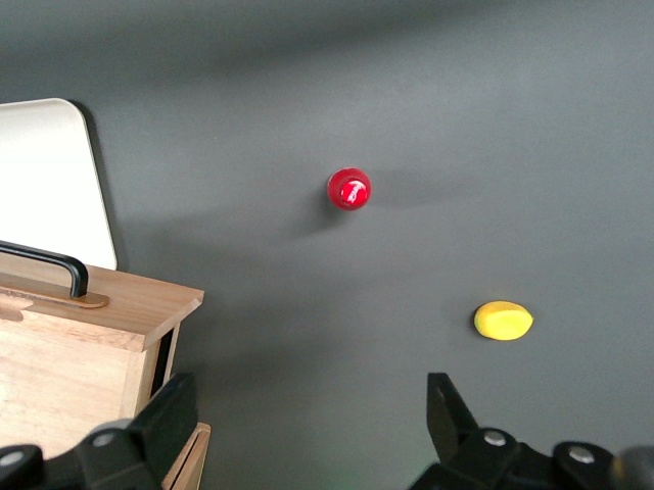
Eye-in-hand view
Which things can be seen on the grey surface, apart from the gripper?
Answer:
A white tray, a wooden box with a black handle, a round red object and a yellow lemon
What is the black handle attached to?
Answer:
The top of the wooden box
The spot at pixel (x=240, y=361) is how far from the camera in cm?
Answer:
63.7 centimetres.
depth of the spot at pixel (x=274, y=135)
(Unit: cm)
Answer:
57.8 centimetres.
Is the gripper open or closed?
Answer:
Open
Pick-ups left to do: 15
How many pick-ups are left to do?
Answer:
There are 15 pick-ups left to do.
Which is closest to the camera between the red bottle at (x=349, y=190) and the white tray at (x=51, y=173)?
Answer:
The red bottle.
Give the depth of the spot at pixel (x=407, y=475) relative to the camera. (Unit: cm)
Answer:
68.7 centimetres.
